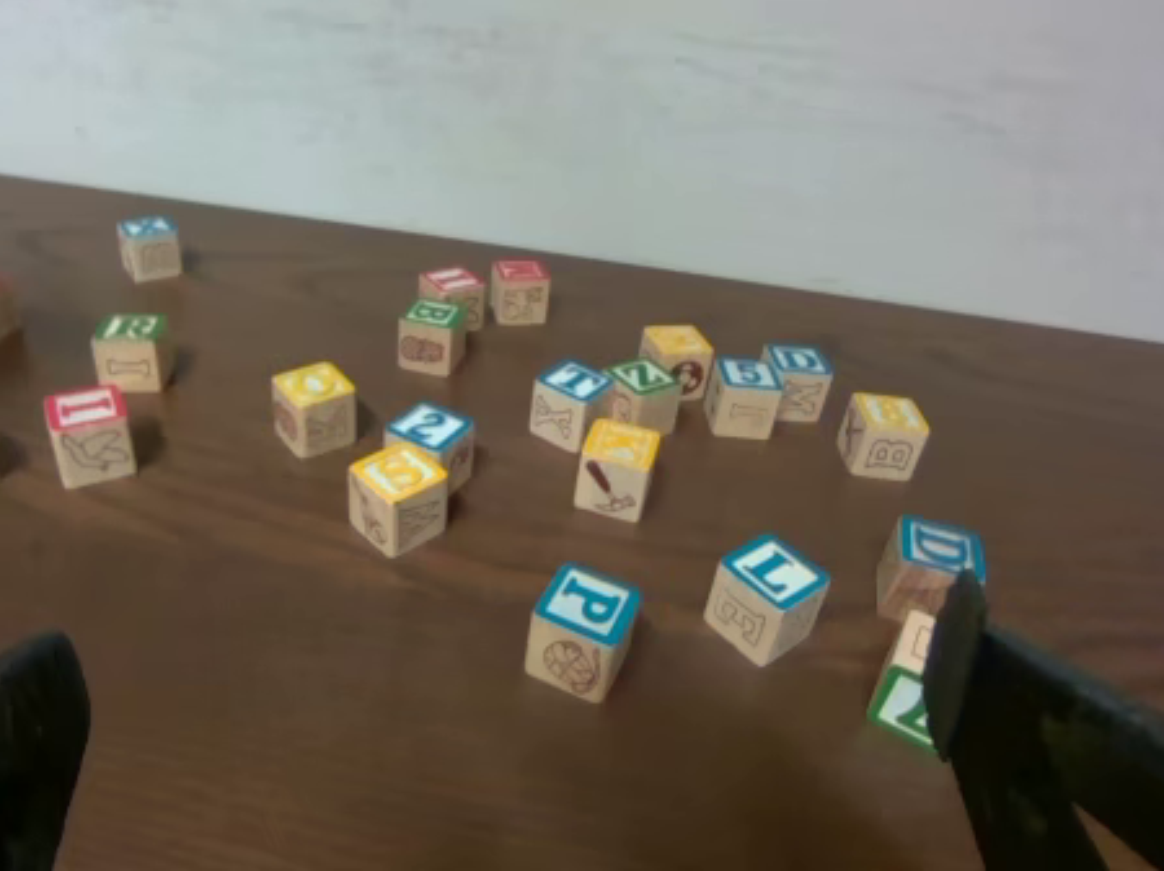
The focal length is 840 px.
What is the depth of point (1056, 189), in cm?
54.1
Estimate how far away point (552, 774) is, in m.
0.267
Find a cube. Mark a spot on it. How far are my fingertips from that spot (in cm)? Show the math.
Where the fingertips would meet: pixel (499, 710), depth: about 9.5 cm
Cube: pixel (588, 608), depth: about 28.7 cm
Ahead = object depth - fingertip depth = 28.7 - 9.5 = 19.2 cm
Right of the fingertips: about 3.0 cm
Down from the fingertips: about 3.6 cm
Total distance = sqrt(ahead^2 + right^2 + down^2) = sqrt(19.2^2 + 3.0^2 + 3.6^2) = 19.8 cm
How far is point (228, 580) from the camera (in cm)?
32.5
